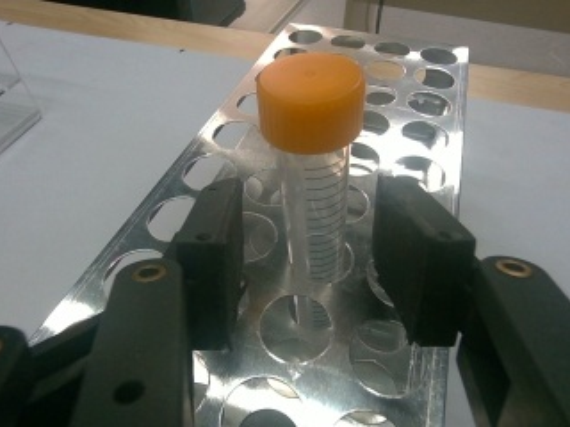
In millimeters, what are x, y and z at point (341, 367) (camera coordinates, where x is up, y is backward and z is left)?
(-37, -93, -13)

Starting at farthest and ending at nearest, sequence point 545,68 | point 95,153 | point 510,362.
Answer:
point 545,68
point 95,153
point 510,362

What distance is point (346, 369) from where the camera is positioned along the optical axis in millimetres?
93

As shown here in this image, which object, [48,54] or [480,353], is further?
[48,54]

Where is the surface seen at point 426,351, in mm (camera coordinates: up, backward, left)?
(-33, -93, -34)

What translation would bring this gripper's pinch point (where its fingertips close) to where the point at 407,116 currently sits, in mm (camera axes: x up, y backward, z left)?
(47, -48, -43)

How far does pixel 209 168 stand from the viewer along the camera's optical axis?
14.3cm

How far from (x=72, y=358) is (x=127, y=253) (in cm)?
5.7

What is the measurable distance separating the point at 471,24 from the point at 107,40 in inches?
84.35

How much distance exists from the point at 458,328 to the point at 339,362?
1.19 inches

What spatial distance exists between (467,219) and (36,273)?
0.24 meters

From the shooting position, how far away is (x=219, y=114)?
0.16 metres

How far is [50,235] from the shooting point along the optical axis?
213mm

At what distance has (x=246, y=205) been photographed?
0.12 m

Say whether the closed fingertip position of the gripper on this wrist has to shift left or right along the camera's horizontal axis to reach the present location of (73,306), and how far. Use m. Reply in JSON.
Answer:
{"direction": "left", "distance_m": 0.058}

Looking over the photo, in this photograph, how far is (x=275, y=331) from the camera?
0.10 metres

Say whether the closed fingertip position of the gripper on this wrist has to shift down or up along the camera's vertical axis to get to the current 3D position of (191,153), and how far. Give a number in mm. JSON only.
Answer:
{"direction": "up", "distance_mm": 29}

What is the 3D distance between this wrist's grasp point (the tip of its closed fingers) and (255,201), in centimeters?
2.1

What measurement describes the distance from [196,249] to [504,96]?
36.2 centimetres

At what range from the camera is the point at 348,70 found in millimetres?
64

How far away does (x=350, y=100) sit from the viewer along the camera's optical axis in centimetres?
6.1

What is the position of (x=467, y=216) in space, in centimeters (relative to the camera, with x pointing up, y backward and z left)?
(-0.2, -22.5, -10.6)

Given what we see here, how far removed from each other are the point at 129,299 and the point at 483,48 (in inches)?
84.54

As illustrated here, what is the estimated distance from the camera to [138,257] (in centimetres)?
11.6

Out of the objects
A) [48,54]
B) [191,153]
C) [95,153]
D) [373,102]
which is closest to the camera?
[191,153]

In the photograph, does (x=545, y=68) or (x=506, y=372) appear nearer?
(x=506, y=372)

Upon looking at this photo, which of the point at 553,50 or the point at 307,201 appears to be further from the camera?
the point at 553,50
